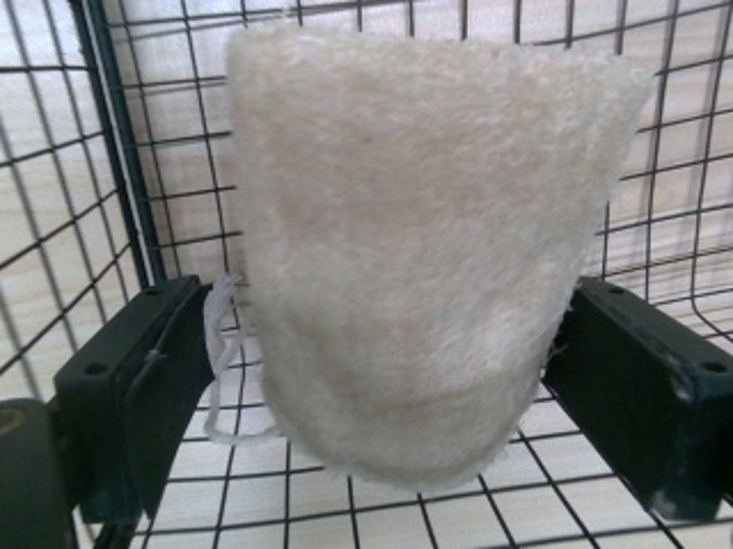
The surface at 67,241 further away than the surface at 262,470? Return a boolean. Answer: false
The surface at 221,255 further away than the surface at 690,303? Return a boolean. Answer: false
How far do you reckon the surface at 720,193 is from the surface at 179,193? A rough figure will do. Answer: Estimated: 6 inches.
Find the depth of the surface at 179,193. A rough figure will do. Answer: 5 inches, roughly.
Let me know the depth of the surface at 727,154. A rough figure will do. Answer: Depth: 5 inches.
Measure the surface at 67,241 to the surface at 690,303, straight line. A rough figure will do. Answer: My estimate is 7 inches.
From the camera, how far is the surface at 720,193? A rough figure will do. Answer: Around 6 inches.
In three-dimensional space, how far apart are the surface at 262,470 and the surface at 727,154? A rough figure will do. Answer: 6 inches
